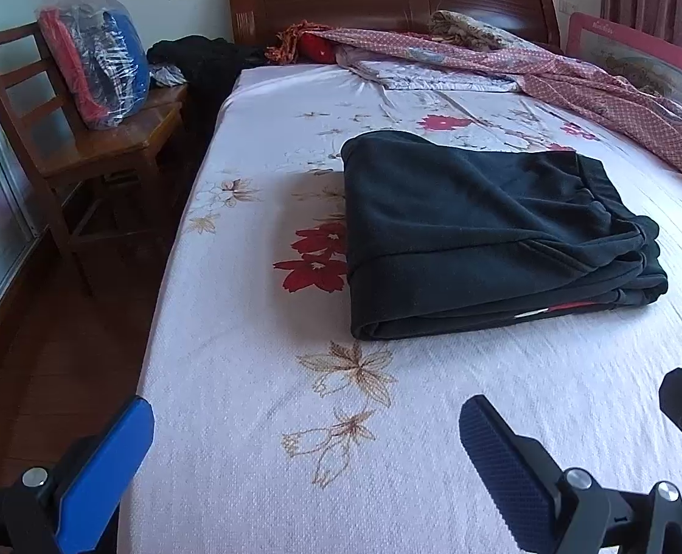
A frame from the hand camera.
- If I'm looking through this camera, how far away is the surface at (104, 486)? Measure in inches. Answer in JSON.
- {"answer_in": 2.6}
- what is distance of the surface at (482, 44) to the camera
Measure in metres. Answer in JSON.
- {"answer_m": 1.161}
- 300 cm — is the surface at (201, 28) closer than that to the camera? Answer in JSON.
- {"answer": true}
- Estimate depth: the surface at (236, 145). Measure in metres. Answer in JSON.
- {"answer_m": 0.526}
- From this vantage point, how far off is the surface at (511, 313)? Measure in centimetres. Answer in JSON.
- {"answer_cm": 24.0}
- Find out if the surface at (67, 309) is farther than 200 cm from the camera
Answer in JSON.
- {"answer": false}
